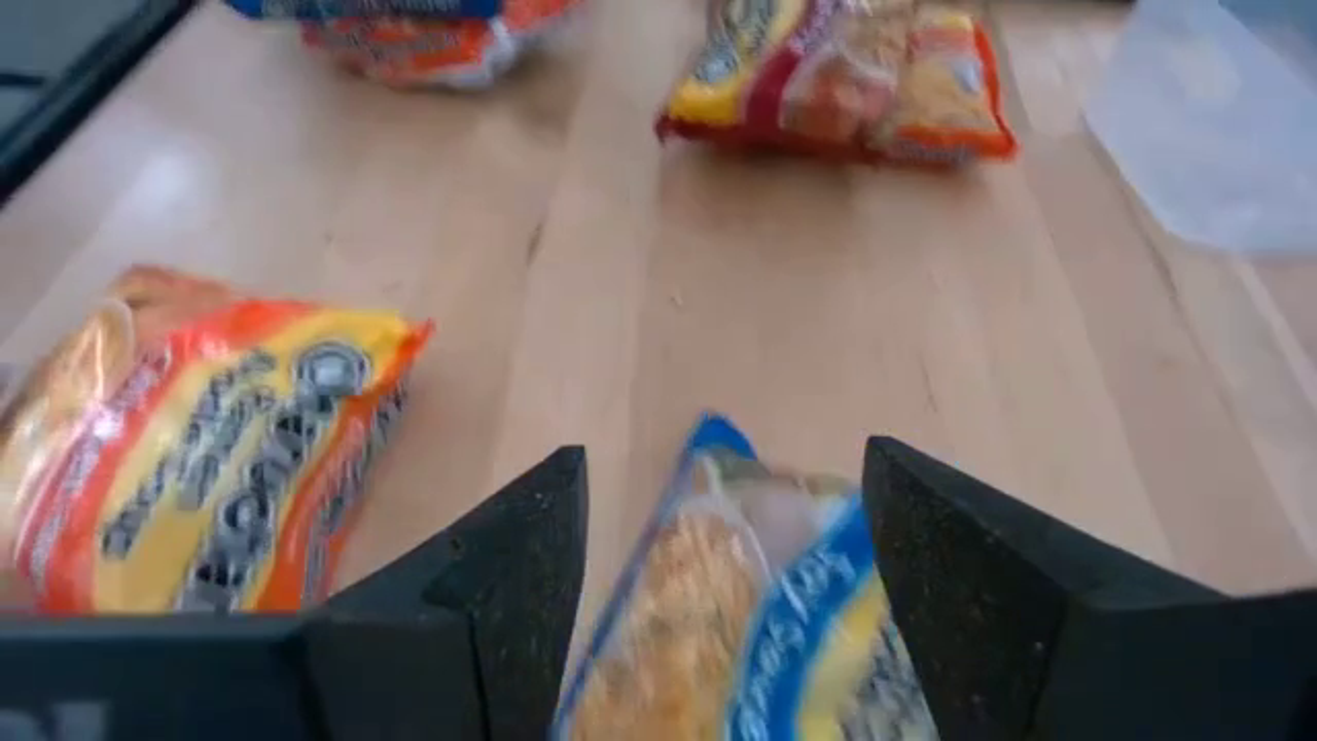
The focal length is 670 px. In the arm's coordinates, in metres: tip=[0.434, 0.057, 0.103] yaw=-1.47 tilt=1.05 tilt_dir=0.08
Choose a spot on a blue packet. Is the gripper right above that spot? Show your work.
Blue packet: at (748, 647)
Spot straight below the gripper: (687, 643)
Offset right in the image ~ 0.015 m
Offset up in the image ~ -0.002 m
Image right, in the arm's axes = (cos(yaw), sin(yaw)) = (cos(-1.47), sin(-1.47)) = (0.101, -0.995)
Image up, in the arm's axes = (-sin(yaw), cos(yaw)) = (0.995, 0.101)
Move = offset right * image right + offset up * image up = 0.015 * (0.101, -0.995) + (-0.002) * (0.995, 0.101) = (0.000, -0.015) m
Target = tip + move = (0.434, 0.057) + (0.000, -0.015) = (0.434, 0.042) m
Length of the move = sqrt(0.000**2 + (-0.015)**2) = 0.015 m
Lined up (within 0.02 m)? 0.015 < 0.02, so yes
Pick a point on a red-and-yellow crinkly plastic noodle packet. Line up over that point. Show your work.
Red-and-yellow crinkly plastic noodle packet: at (198, 418)
Spot straight below the gripper: (687, 643)
Offset right in the image ~ -0.135 m
Offset up in the image ~ 0.050 m
Image right, in the arm's axes = (cos(yaw), sin(yaw)) = (cos(-1.47), sin(-1.47)) = (0.101, -0.995)
Image up, in the arm's axes = (-sin(yaw), cos(yaw)) = (0.995, 0.101)
Move = offset right * image right + offset up * image up = -0.135 * (0.101, -0.995) + 0.050 * (0.995, 0.101) = (0.036, 0.139) m
Target = tip + move = (0.434, 0.057) + (0.036, 0.139) = (0.470, 0.196) m
Length of the move = sqrt(0.036**2 + 0.139**2) = 0.144 m
Lined up already (within 0.02 m)? 0.144 >= 0.02, so no
